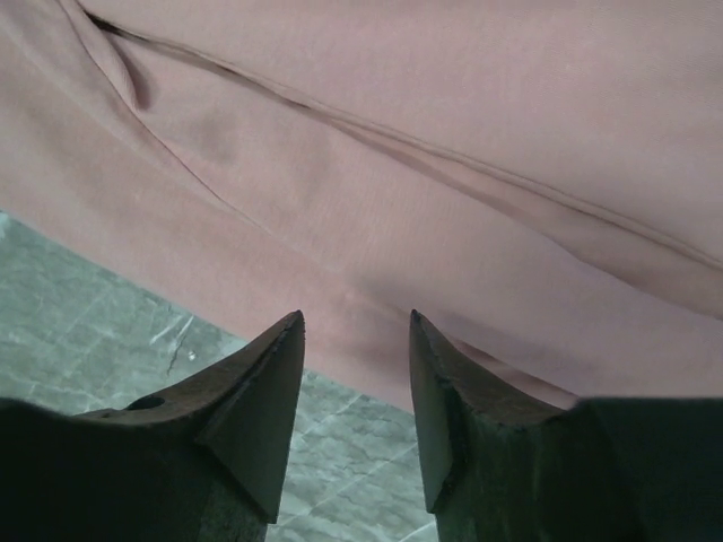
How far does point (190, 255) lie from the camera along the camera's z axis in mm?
205

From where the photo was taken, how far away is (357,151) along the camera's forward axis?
0.181m

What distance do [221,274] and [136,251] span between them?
45 millimetres

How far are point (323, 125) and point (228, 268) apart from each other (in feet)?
0.253

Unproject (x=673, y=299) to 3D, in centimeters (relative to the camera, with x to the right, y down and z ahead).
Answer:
(11.9, 1.2, 17.3)

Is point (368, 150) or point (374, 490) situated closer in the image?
point (368, 150)

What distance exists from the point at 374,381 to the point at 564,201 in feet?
0.367

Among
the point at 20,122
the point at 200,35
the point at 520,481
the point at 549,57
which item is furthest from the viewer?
the point at 20,122

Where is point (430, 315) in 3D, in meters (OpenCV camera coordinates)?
(0.026, 0.020, 0.193)

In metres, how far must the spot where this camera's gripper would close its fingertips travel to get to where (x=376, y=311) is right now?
0.048

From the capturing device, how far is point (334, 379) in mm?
208

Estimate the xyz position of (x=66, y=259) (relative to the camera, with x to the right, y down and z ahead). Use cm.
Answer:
(-15.3, -0.5, 22.0)

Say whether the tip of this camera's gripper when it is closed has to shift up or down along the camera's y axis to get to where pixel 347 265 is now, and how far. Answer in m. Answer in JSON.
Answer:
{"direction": "up", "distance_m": 0.020}

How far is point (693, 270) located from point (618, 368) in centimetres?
4.8

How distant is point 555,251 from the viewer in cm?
17.7

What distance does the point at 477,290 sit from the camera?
18.6 centimetres

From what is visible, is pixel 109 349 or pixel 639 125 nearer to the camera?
pixel 639 125

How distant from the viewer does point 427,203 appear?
0.597ft

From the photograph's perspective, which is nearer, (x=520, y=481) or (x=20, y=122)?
(x=520, y=481)

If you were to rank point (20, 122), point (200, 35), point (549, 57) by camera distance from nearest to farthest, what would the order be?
point (549, 57), point (200, 35), point (20, 122)

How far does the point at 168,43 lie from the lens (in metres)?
0.184

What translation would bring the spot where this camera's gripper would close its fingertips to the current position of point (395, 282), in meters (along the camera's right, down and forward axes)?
(0.016, -0.012, 0.043)

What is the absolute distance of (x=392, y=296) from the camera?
194 mm

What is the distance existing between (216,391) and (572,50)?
0.529 ft

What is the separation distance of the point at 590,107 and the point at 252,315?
163 millimetres

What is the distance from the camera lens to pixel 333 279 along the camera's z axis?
0.646 ft

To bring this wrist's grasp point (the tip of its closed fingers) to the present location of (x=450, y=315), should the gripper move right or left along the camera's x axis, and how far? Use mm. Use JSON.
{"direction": "right", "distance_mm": 39}
